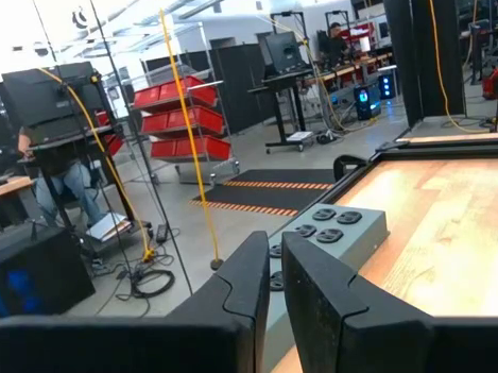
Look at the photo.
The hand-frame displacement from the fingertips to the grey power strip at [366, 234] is 13.3 cm to the right, 14.6 cm down and 28.2 cm forward.
